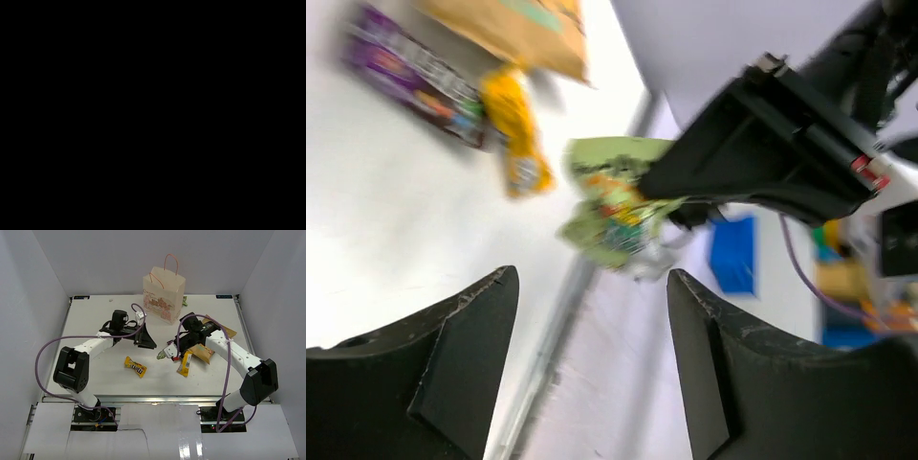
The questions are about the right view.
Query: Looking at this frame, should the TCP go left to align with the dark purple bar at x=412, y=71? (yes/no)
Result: Yes
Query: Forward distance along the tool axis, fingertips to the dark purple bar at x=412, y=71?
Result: Around 0.183 meters to go.
